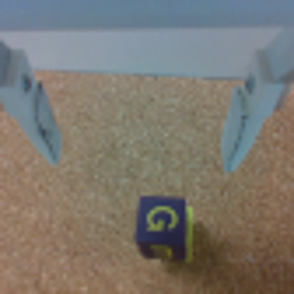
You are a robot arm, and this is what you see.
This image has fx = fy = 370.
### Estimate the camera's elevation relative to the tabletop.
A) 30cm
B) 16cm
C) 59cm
A

